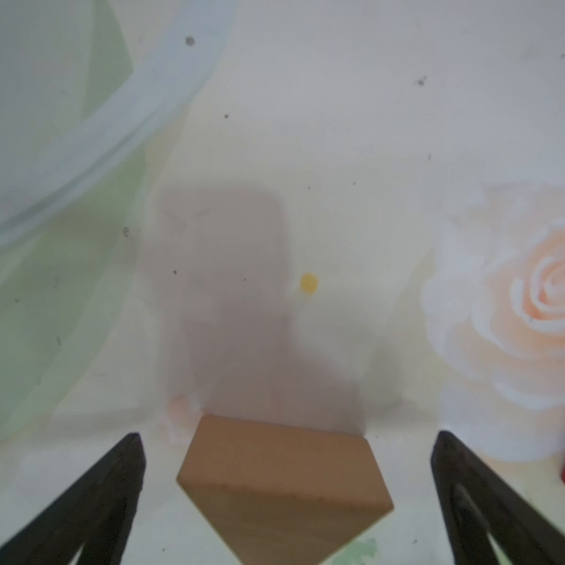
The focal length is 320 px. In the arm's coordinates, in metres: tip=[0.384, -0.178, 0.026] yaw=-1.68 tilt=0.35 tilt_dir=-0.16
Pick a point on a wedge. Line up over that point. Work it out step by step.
Wedge: at (286, 483)
Spot straight below the gripper: (292, 452)
Gap right in the picture ≈ -0.002 m
Gap up in the picture ≈ -0.003 m
Picture right, in the arm's axes = (cos(yaw), sin(yaw)) = (cos(-1.68), sin(-1.68)) = (-0.109, -0.994)
Picture up, in the arm's axes = (-sin(yaw), cos(yaw)) = (0.994, -0.109)
Move = gap right × picture right + gap up × picture up = -0.002 × (-0.109, -0.994) + (-0.003) × (0.994, -0.109) = (-0.003, 0.002) m
Goal = tip + move = (0.384, -0.178) + (-0.003, 0.002) = (0.381, -0.176) m
Distance to move = √((-0.003)² + 0.002²) = 0.004 m
Lined up already (within 0.02 m)? 0.004 < 0.02, so yes
